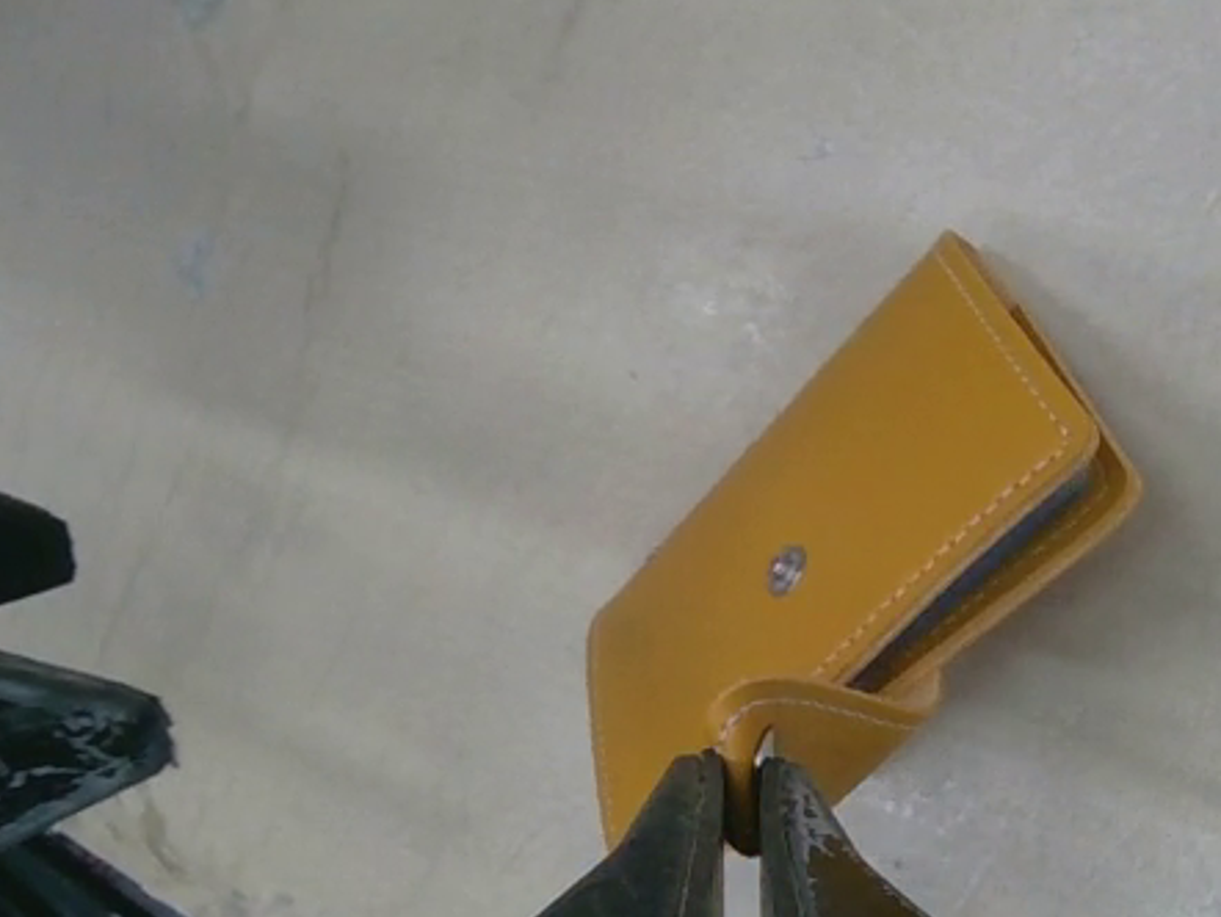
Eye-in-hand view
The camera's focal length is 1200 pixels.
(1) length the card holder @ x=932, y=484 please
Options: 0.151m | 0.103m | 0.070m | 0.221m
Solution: 0.103m
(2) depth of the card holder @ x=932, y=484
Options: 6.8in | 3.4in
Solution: 6.8in
